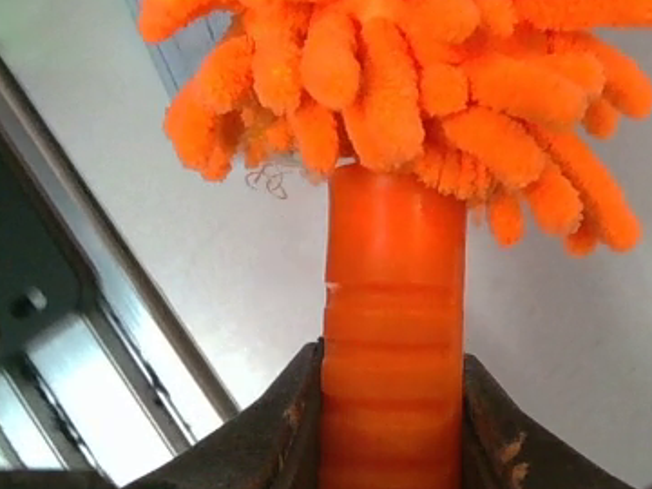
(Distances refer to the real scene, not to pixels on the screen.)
Going straight from the spot at pixel (301, 37) to the spot at pixel (259, 453) covers 6.2 centimeters.
Of the spot at pixel (301, 37) and the spot at pixel (544, 330), the one sitting further away is the spot at pixel (544, 330).
The straight-line distance between the spot at pixel (67, 9) and the spot at pixel (430, 339) is 18.9 centimeters.
